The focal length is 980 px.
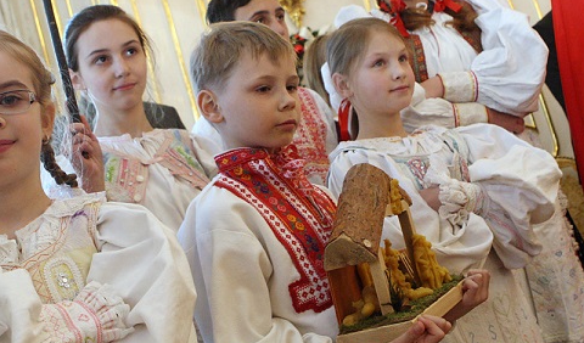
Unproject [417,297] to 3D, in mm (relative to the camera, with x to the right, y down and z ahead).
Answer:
(213, 211, 1668)

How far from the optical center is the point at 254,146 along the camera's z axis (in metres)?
1.93

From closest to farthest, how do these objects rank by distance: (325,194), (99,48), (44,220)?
(44,220), (325,194), (99,48)

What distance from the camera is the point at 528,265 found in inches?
93.2

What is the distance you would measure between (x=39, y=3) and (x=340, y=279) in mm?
3687

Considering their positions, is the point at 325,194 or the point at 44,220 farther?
the point at 325,194

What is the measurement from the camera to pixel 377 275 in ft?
5.43

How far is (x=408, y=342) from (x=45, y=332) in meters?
0.55

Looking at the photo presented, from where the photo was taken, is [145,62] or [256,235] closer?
[256,235]

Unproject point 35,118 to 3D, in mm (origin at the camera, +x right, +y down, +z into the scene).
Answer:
(-423, -88, 1623)

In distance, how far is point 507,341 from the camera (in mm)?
2039

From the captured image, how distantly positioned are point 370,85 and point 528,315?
617mm

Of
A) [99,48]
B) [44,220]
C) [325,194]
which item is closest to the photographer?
[44,220]

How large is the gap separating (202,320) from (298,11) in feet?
9.40

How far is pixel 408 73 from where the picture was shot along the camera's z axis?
2.25 meters

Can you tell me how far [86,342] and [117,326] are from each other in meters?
0.05

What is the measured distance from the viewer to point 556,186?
214cm

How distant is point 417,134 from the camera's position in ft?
7.52

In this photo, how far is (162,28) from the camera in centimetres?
437

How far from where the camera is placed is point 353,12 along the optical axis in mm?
3135

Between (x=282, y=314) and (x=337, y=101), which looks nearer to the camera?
(x=282, y=314)

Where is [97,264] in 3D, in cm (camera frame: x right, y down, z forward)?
(-29, 14, 148)

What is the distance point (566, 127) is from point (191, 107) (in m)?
1.88
